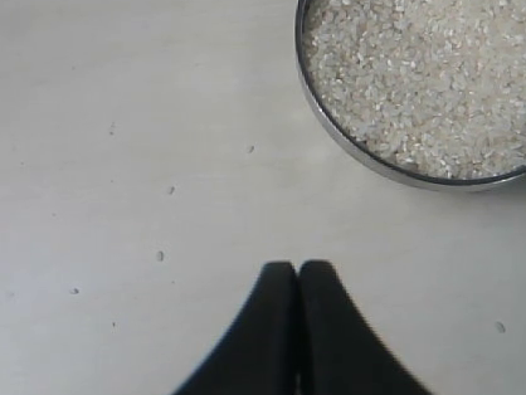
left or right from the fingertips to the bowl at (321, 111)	right
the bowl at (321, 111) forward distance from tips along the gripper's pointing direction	14.7 cm
